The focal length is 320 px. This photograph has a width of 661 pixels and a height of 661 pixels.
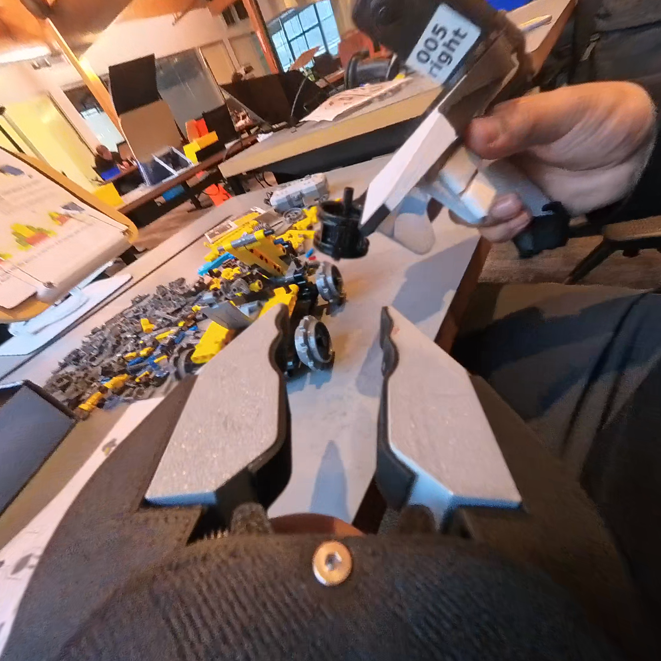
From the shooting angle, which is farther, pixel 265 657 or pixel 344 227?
pixel 344 227

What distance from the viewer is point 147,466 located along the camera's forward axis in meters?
0.07

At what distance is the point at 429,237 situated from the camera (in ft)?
0.73

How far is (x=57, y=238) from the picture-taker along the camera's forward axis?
0.54m

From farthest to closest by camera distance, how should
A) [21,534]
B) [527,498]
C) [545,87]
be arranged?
[545,87], [21,534], [527,498]

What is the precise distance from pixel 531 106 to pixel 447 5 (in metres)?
0.08

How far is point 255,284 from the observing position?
0.26m

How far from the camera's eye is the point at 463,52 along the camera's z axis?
209 millimetres

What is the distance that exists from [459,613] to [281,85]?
4.364 ft

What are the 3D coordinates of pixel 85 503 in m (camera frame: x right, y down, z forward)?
(-0.047, 0.033, 0.061)

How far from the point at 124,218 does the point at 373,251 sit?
0.58 meters

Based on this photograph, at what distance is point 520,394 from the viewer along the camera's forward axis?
10.40 inches

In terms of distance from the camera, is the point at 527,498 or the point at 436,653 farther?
the point at 527,498

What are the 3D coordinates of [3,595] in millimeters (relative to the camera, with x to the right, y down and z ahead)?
(-174, 141, 171)

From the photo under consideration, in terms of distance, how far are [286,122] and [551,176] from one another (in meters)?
0.94

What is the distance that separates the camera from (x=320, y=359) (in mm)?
220

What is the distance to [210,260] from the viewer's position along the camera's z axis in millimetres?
510

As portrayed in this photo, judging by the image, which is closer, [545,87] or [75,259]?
[75,259]

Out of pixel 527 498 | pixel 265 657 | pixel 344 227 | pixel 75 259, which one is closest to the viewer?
pixel 265 657

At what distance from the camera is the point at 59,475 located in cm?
25.5

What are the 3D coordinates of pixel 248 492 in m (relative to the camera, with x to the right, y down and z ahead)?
(-0.017, 0.034, 0.066)

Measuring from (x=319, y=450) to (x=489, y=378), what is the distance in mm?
184

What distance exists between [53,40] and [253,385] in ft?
26.10
